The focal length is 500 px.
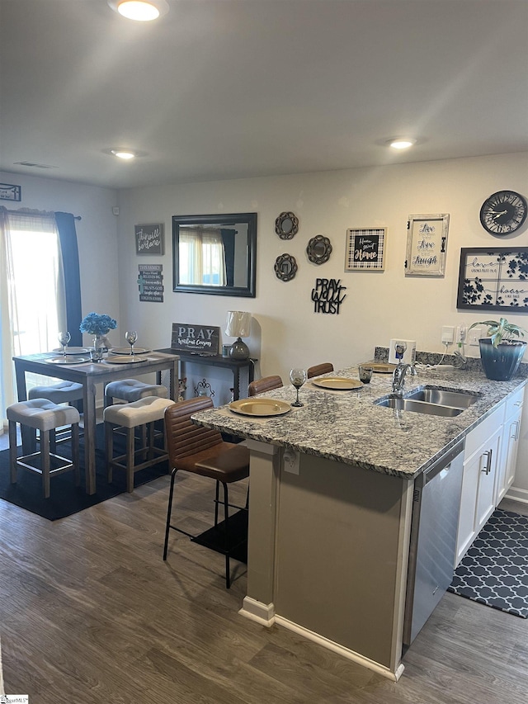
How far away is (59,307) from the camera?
5176mm

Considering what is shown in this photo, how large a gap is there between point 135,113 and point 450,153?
6.87 feet

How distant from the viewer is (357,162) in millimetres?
3783

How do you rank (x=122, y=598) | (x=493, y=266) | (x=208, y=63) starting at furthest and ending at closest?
(x=493, y=266) → (x=122, y=598) → (x=208, y=63)

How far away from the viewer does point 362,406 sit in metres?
2.66

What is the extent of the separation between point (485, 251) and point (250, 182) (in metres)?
2.17

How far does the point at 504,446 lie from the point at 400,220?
5.91 ft

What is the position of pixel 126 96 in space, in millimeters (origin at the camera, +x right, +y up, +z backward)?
(-665, 1238, -2436)

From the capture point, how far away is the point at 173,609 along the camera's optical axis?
2.39 metres

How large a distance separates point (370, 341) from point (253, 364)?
4.02 ft

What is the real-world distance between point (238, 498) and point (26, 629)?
162 centimetres

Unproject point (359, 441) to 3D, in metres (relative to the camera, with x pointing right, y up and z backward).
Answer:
(0.39, -0.37, -2.07)

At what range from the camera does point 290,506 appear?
2.20 m

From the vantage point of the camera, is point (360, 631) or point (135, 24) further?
point (360, 631)

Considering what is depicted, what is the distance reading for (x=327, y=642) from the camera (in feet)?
7.09

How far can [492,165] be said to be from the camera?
11.3 ft

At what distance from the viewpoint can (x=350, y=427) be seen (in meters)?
2.27

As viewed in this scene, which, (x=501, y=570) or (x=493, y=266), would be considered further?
(x=493, y=266)

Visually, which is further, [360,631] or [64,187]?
[64,187]

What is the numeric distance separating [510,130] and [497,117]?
1.00ft

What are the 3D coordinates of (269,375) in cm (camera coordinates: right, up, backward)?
(5, -22, -478)

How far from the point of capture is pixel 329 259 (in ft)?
13.9

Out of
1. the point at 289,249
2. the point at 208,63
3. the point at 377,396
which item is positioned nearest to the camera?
the point at 208,63
